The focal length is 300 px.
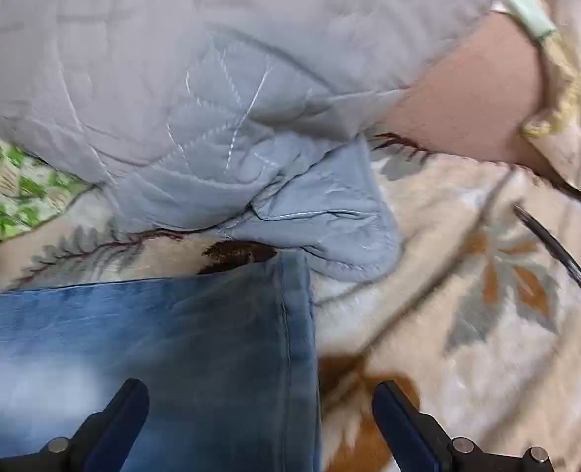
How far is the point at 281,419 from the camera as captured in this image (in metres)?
0.131

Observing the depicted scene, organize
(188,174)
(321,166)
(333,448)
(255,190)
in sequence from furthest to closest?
(321,166), (255,190), (188,174), (333,448)

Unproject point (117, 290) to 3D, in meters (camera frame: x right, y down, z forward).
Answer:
(-0.115, 0.033, 0.176)

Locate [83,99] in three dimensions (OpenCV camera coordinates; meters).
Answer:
(-0.120, -0.091, 0.140)

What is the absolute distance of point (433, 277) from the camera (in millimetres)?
177

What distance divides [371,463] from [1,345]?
0.979 feet

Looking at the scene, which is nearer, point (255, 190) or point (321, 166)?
point (255, 190)

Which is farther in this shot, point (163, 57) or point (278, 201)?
point (278, 201)

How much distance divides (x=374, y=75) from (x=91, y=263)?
0.240m

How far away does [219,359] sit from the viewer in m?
0.152

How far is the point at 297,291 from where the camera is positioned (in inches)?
6.56

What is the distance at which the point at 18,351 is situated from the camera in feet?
0.510

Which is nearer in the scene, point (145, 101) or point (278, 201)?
point (145, 101)

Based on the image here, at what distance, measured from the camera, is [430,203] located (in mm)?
213

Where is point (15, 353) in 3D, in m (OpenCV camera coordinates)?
(-0.222, 0.083, 0.154)

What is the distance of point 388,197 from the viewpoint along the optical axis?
0.211 meters

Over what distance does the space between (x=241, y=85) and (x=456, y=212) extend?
0.174 meters

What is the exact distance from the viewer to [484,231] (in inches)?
7.81

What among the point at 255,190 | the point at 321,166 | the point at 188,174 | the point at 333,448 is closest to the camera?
the point at 333,448

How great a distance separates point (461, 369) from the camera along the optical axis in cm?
14.6

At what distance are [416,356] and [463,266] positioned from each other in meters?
0.074

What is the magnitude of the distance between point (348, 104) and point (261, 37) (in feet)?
0.226

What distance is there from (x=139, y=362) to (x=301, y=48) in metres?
0.200
